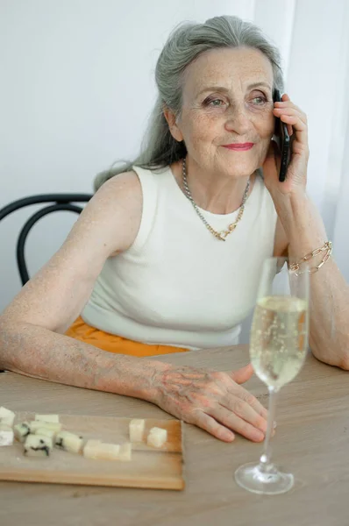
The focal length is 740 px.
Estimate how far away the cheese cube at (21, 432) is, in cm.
103.2
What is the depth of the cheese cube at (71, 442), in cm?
101.9
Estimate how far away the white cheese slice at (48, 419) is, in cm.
109.0
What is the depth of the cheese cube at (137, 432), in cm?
106.1
